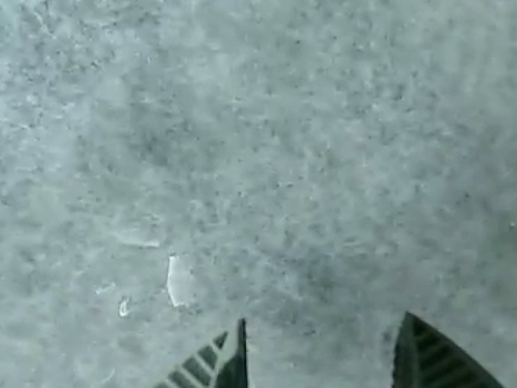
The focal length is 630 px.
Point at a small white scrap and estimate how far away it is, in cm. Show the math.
Position in the image: (179, 278)
Edge pixels: (182, 257), (182, 306)
Size in pixels = 306 - 257 = 49 px
Actual size ~ 1.2 cm
Depth = focal length * actual size / size in pixels = 630 * 1.2 / 49 = 15.4 cm
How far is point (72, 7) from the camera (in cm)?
13.5
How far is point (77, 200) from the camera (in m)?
0.143
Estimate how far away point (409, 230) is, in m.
0.151
